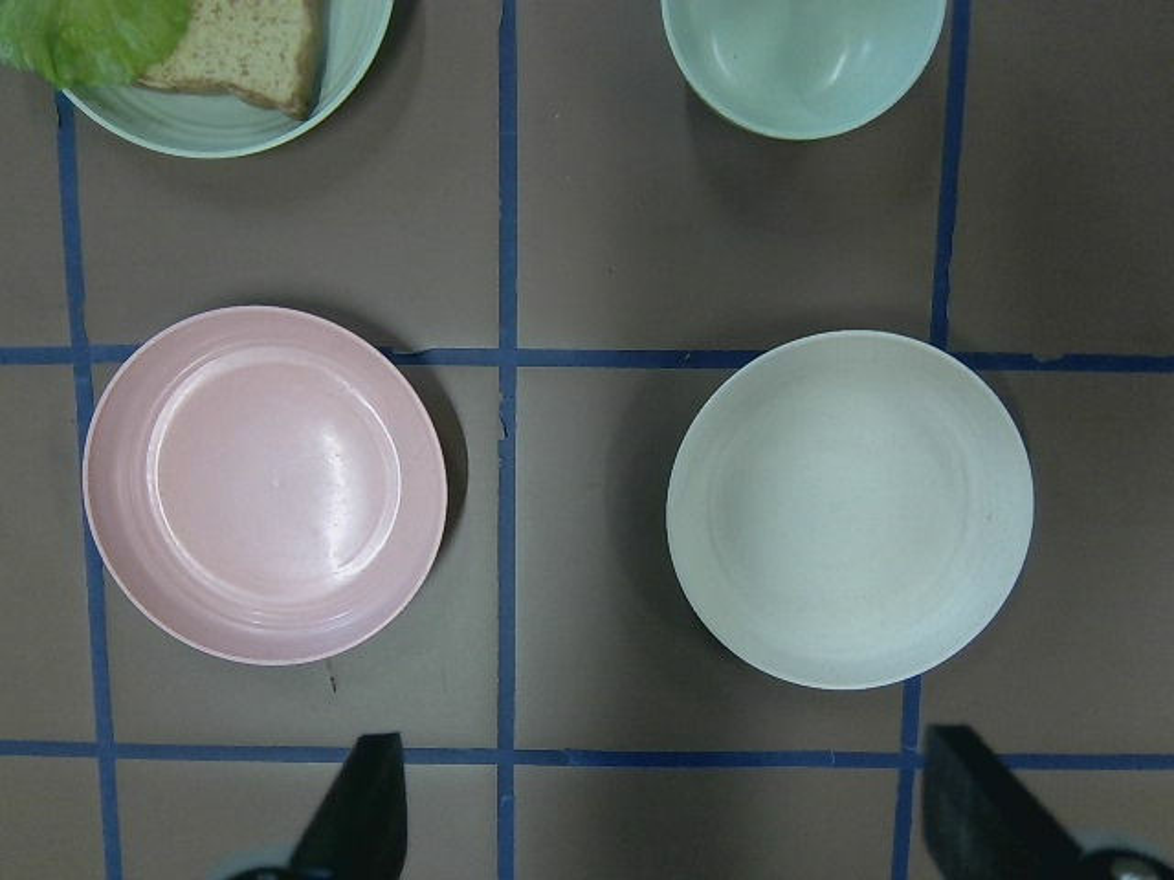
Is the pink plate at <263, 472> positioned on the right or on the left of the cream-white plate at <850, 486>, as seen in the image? Left
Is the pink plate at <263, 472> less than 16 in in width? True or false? True
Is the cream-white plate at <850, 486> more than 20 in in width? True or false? False
